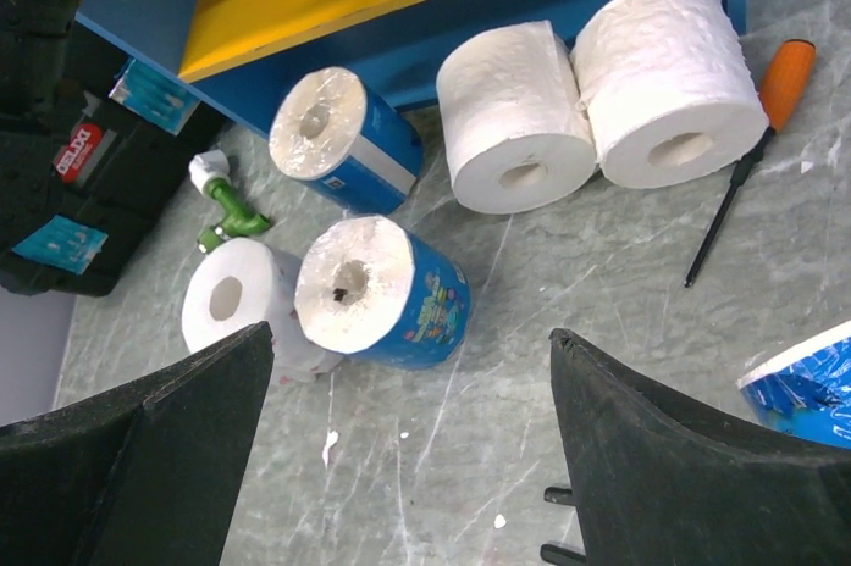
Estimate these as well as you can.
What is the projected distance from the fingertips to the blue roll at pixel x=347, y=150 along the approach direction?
28.0 cm
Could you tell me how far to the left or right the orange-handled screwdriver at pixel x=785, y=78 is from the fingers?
right 25.2 cm
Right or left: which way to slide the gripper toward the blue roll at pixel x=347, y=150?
left
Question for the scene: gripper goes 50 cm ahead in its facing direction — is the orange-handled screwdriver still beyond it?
no
